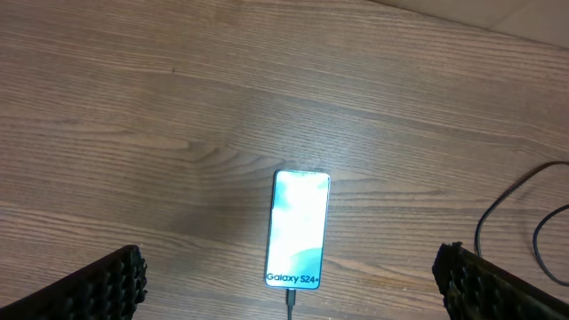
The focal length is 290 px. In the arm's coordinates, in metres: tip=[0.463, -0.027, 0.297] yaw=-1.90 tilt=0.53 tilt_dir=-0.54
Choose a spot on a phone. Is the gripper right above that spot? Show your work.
Phone: pixel (300, 190)
Spot straight below the gripper: (257, 198)
Error right in the image ≈ 0.059 m
Error up in the image ≈ 0.011 m
Image right, in the arm's axes = (cos(yaw), sin(yaw)) = (cos(-1.90), sin(-1.90)) = (-0.323, -0.946)
Image up, in the arm's axes = (-sin(yaw), cos(yaw)) = (0.946, -0.323)
Move = error right · image right + error up · image up = 0.059 · (-0.323, -0.946) + 0.011 · (0.946, -0.323) = (-0.009, -0.059) m
New position = tip + move = (0.463, -0.027) + (-0.009, -0.059) = (0.454, -0.086) m
Length of the move = √((-0.009)² + (-0.059)²) = 0.060 m
Lined up (within 0.02 m)? 0.060 ≥ 0.02, so no
